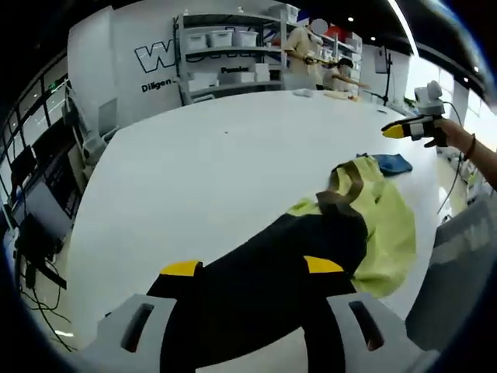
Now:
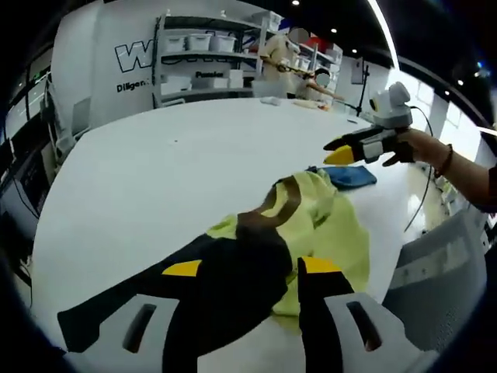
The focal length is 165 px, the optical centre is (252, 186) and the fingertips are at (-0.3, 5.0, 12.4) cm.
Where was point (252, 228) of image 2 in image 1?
[333, 204]
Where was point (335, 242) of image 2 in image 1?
[388, 220]
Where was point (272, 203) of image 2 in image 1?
[336, 186]
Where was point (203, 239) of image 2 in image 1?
[285, 219]
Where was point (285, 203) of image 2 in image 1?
[351, 184]
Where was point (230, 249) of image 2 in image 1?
[314, 225]
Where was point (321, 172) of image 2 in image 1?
[371, 159]
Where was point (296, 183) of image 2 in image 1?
[355, 167]
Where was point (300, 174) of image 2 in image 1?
[357, 159]
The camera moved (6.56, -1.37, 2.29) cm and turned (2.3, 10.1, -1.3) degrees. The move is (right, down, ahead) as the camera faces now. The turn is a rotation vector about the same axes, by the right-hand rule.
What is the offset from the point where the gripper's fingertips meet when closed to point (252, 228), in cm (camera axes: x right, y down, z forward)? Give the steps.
In image 1: (333, 204)
Lens distortion: too large to triangulate
Depth ~ 17.7 cm
Right of the camera = (x - centre x) * depth / focal length = (252 - 252) * 17.7 / 165 = 0.0 cm
Down from the camera = (y - centre y) * depth / focal length = (228 - 186) * 17.7 / 165 = 4.5 cm
Offset = (right, down, depth) - fingertips = (0.0, 4.5, 17.7) - (-0.3, 5.0, 12.4) = (0.3, -0.5, 5.3) cm
Between the fingers? no
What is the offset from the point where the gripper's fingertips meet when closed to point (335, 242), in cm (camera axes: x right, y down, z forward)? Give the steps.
In image 1: (388, 220)
Lens distortion: too large to triangulate
Depth ~ 21.2 cm
Right of the camera ~ 12.4 cm
Down from the camera ~ 8.4 cm
Offset = (right, down, depth) - fingertips = (12.4, 8.4, 21.2) - (-0.3, 5.0, 12.4) = (12.7, 3.4, 8.8) cm
Between the fingers? no
